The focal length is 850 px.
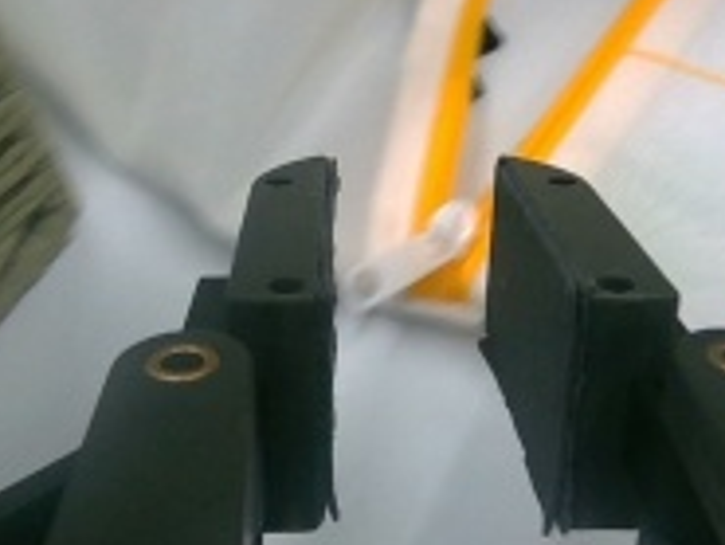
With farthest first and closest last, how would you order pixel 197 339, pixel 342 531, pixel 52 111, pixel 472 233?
1. pixel 52 111
2. pixel 472 233
3. pixel 342 531
4. pixel 197 339

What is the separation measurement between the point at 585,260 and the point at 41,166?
0.106 m

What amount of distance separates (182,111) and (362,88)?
0.039m

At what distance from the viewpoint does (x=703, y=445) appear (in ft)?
0.223

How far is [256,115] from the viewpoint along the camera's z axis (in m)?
0.181

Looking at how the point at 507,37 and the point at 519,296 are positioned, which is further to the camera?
the point at 507,37

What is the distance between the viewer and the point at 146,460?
0.065 meters

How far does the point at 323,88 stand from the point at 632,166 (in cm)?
6.7

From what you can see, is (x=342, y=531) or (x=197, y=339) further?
(x=342, y=531)

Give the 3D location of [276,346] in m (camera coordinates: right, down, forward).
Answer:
(-0.008, 0.007, 0.084)

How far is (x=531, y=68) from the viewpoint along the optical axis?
0.184 metres

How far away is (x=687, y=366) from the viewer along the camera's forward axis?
2.97 inches

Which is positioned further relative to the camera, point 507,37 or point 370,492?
point 507,37

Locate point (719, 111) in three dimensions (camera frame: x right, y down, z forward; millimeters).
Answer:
(73, -33, 174)

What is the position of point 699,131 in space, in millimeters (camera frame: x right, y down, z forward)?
(68, -29, 172)

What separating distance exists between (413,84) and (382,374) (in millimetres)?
68

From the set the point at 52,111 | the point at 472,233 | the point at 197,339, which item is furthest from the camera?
the point at 52,111

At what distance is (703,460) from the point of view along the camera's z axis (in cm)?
6.8

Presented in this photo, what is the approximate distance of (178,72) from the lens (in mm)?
189

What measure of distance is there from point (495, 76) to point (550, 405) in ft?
0.366

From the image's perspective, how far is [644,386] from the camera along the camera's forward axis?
82 millimetres

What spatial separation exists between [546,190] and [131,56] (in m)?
0.124

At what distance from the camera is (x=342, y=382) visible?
14.9 cm
